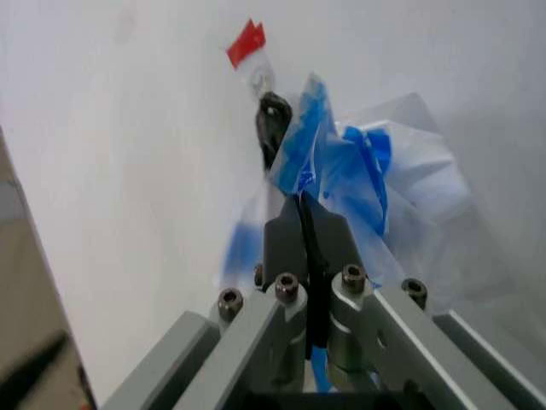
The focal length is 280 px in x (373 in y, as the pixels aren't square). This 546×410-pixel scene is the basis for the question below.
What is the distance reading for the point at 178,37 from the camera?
0.429m

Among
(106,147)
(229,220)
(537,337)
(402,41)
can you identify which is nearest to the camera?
(537,337)

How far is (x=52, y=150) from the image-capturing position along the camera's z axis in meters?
0.695

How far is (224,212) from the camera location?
1.411 ft

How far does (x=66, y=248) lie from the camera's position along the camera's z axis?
0.728 metres

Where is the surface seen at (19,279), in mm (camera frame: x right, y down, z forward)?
(-1559, 341, 1724)

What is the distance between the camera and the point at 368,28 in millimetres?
292

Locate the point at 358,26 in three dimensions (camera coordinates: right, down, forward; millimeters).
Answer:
(97, -145, 296)

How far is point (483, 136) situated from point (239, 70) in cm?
28.6

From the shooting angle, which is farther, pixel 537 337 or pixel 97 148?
pixel 97 148

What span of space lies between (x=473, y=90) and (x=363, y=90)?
0.101 m

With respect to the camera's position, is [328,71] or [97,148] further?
[97,148]

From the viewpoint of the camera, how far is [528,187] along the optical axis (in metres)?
0.243

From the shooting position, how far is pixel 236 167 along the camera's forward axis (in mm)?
406

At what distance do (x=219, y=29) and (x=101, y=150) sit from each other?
14.09 inches

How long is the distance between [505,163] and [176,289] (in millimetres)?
494

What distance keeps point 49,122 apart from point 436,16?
32.26 inches

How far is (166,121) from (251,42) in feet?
0.623

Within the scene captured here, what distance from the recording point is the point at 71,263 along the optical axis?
2.384ft

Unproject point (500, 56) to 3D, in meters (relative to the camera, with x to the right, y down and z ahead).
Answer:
(0.204, -0.099, 0.241)

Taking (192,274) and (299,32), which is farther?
(192,274)

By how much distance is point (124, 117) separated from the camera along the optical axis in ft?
1.727

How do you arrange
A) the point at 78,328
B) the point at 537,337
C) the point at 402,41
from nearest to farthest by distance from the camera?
the point at 537,337 < the point at 402,41 < the point at 78,328
